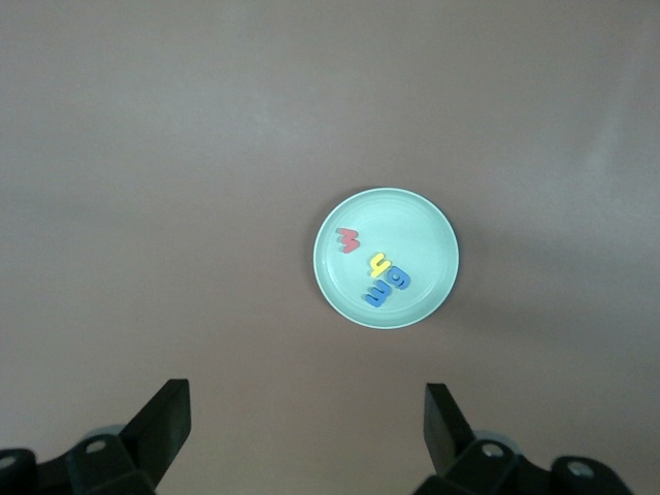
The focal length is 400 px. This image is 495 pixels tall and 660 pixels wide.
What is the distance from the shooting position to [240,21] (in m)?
0.532

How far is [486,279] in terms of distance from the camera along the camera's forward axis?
576 millimetres

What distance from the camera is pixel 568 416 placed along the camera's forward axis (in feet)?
1.989

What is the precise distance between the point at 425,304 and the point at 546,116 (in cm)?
30.2

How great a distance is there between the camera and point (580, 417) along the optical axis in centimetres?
60.6

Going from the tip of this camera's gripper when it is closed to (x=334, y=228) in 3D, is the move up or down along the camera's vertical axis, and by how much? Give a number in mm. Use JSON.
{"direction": "up", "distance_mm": 95}

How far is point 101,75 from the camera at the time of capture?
556mm

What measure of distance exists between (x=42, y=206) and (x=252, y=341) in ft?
1.232

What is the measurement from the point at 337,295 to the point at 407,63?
0.331 m

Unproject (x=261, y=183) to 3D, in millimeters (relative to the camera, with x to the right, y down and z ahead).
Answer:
(-102, -98, 571)

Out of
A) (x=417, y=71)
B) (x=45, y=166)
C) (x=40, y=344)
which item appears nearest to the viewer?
(x=417, y=71)

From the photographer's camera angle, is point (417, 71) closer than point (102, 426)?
Yes

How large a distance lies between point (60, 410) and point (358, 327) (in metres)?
0.520

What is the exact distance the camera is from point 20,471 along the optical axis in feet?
0.309

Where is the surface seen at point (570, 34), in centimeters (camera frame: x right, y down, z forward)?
(30.6, -28.0, 51.0)

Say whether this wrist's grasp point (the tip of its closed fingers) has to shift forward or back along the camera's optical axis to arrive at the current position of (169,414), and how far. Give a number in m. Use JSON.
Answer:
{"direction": "back", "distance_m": 0.033}

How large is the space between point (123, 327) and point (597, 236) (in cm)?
71.9

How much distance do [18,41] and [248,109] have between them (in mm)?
335

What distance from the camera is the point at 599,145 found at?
0.532 m

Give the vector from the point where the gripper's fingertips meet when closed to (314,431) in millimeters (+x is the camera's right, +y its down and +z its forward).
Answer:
(-20, 226, 475)

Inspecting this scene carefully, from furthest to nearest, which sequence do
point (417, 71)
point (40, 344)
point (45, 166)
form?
point (40, 344) > point (45, 166) > point (417, 71)

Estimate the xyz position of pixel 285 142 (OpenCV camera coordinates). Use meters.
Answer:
(-0.067, -0.152, 0.558)

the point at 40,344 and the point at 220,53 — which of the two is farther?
the point at 40,344

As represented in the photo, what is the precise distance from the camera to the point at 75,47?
0.552 m

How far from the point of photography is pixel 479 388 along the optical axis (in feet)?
1.991

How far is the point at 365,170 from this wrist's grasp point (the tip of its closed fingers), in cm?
43.5
